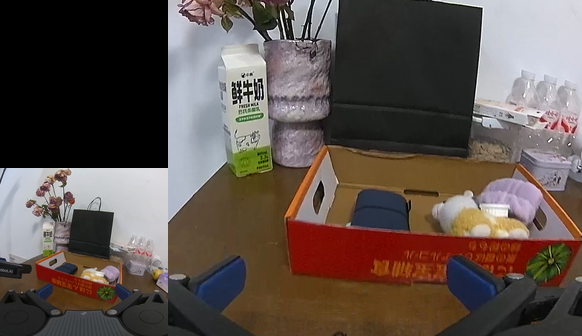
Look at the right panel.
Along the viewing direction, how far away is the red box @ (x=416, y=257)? Approximately 30 cm.
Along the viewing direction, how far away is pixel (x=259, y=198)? Approximately 47 cm.
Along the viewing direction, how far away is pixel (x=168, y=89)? Approximately 63 cm.
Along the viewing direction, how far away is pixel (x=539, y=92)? Approximately 63 cm.
